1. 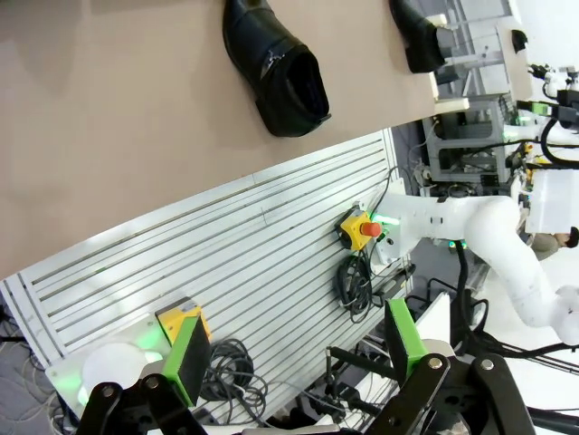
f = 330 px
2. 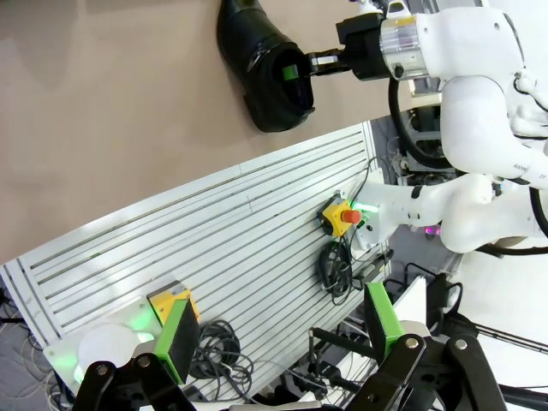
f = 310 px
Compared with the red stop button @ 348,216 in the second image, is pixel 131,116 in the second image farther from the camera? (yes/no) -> no
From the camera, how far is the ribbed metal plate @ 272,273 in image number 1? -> around 0.730 meters
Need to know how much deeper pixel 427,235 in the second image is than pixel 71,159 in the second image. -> around 2.862 meters
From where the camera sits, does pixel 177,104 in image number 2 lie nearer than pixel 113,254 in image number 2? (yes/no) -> yes
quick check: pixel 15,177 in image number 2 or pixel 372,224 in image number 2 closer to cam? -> pixel 15,177 in image number 2
